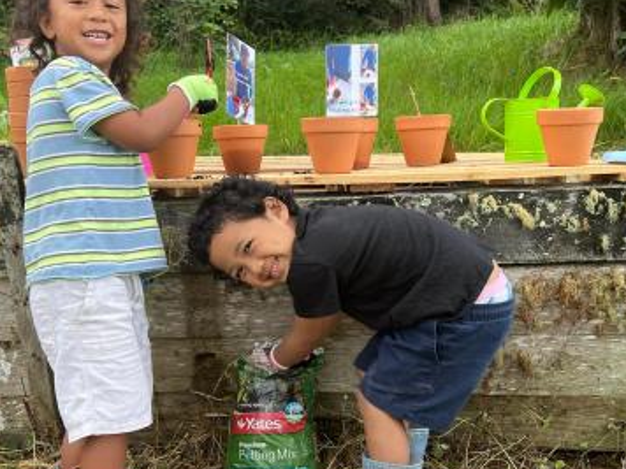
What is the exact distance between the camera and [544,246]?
2.29 m

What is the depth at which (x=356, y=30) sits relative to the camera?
17133 millimetres

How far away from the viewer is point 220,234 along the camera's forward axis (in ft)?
6.38

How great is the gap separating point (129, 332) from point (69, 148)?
439 millimetres

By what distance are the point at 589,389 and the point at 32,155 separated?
1625 mm

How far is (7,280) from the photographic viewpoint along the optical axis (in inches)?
91.2

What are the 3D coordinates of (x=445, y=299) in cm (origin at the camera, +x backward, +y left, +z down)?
(-200, -31, 15)

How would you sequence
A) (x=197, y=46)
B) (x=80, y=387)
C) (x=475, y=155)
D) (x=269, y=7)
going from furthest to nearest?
1. (x=269, y=7)
2. (x=197, y=46)
3. (x=475, y=155)
4. (x=80, y=387)

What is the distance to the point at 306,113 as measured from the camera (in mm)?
6430

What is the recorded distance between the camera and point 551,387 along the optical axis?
95.9 inches

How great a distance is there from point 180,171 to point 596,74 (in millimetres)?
6164

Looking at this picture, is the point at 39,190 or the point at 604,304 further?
the point at 604,304

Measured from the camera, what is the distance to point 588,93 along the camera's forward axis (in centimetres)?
237

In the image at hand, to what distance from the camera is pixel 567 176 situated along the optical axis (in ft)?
7.44

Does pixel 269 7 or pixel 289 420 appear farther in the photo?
pixel 269 7

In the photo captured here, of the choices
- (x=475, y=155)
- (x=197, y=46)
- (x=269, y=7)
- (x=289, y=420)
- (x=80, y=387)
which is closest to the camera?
(x=80, y=387)

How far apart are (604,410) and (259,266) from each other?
1179mm

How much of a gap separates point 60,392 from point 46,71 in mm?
732

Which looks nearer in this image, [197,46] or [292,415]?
[292,415]

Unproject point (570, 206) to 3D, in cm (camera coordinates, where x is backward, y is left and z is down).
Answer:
(-226, -67, -7)

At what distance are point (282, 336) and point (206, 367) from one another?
9.6 inches

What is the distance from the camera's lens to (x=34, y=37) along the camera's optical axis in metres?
2.09

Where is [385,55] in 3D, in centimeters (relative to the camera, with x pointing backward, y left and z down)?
(-1000, -84, -206)
